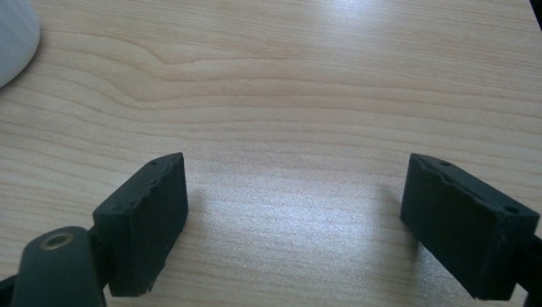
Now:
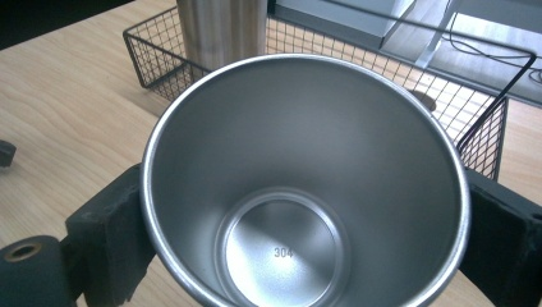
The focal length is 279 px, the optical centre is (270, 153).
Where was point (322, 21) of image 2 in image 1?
out of view
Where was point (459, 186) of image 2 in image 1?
out of view
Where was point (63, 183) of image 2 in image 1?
out of view
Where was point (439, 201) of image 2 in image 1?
out of view
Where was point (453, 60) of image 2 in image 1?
out of view
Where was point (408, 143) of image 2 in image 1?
out of view
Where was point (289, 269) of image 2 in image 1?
out of view
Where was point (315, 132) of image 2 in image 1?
out of view
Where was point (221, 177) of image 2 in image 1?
out of view
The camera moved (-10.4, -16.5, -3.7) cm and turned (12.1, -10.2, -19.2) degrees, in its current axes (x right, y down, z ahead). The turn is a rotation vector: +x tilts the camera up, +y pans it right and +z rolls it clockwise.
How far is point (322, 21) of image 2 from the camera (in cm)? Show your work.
In image 1: out of view, so can't triangulate
Depth: about 185.2 cm
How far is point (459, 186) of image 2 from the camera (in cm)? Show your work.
In image 1: out of view, so can't triangulate
Depth: about 7.0 cm
